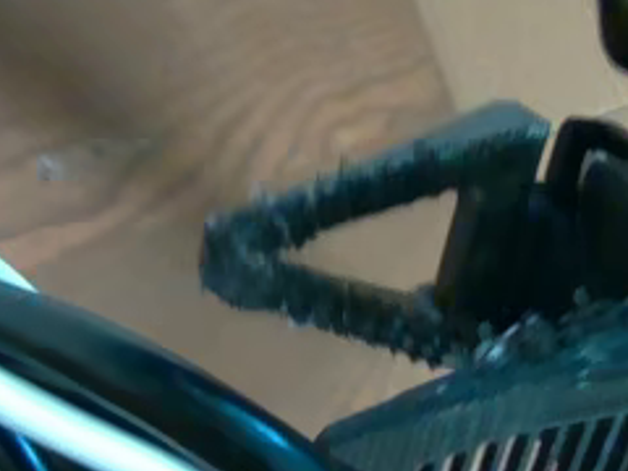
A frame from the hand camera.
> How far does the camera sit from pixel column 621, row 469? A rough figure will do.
133 mm
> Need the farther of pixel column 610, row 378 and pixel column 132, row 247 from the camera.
pixel column 132, row 247
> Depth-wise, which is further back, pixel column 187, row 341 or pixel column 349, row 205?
pixel column 187, row 341
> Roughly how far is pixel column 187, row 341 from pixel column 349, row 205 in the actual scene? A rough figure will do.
319 mm
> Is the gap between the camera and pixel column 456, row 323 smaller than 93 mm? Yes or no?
no
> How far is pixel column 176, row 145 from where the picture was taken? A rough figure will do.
529 mm
